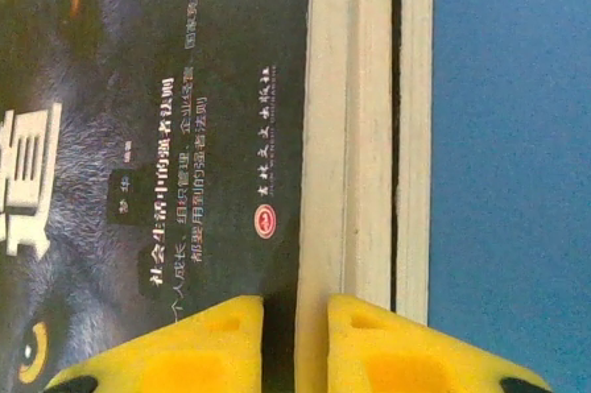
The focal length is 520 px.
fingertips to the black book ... Left by 1.1 in; up by 1.0 in; forward by 1.5 in
